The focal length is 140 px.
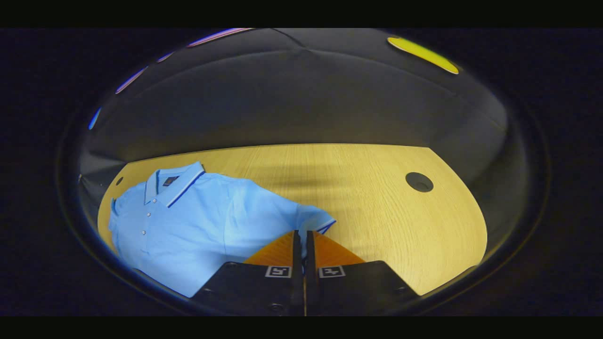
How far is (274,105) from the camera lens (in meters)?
0.210

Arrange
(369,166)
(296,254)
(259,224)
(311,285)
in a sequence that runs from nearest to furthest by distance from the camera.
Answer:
1. (311,285)
2. (296,254)
3. (259,224)
4. (369,166)

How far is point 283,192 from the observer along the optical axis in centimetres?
19.4

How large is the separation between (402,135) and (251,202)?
13.98 inches

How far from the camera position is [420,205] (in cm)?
15.6

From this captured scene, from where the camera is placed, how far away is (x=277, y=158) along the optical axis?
254mm

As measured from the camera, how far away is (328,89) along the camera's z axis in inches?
7.10

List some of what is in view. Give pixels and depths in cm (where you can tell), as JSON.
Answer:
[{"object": "table", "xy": [377, 212], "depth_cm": 15.8}, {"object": "sleeve", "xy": [318, 221]}, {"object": "shirt", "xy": [189, 226], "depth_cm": 14.0}]

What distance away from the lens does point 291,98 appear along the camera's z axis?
197mm

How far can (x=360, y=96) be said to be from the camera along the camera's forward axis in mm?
186

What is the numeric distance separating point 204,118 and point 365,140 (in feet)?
1.160

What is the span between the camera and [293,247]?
10.2cm

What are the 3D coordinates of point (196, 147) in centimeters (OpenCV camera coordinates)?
(-27.5, -10.0, 27.9)

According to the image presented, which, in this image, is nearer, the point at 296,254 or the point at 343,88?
the point at 296,254

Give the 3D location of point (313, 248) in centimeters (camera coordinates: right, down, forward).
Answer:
(1.0, 6.2, 10.2)

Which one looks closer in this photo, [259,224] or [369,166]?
[259,224]

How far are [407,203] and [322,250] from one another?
0.517 ft

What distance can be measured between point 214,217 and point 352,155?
25.9cm
